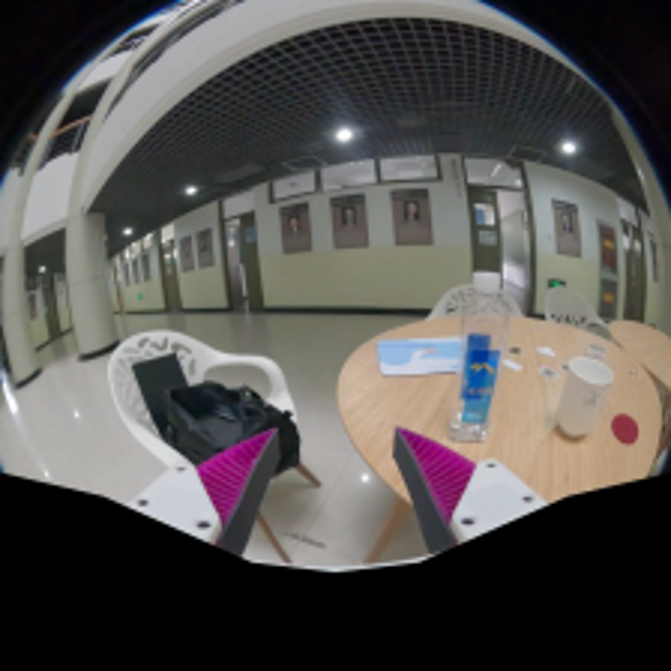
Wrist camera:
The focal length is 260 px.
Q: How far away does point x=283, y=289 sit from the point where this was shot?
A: approximately 5.58 m
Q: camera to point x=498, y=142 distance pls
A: approximately 2.71 m
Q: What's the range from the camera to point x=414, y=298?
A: approximately 4.82 m
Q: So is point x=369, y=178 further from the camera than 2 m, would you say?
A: yep
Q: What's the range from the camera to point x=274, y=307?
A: approximately 5.79 m
